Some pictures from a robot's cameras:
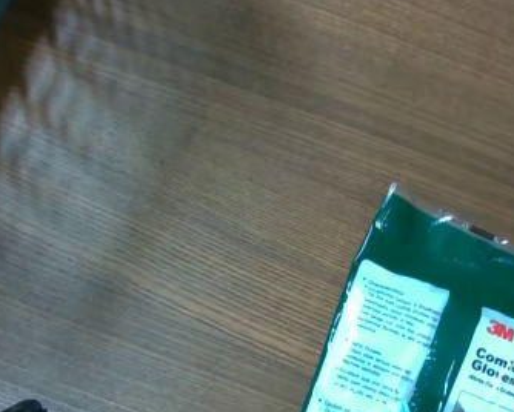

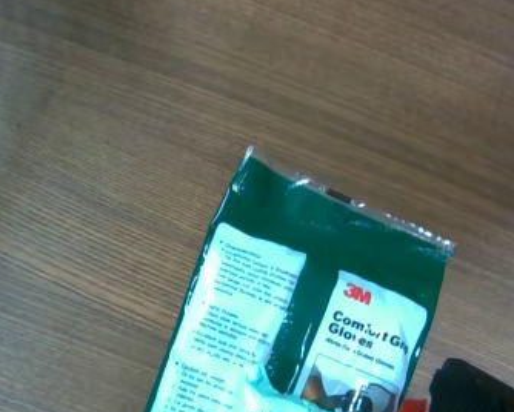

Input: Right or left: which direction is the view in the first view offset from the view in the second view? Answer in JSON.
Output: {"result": "left"}
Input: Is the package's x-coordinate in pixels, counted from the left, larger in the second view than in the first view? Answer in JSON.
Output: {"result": "no"}
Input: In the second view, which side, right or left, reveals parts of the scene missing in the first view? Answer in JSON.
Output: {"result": "right"}
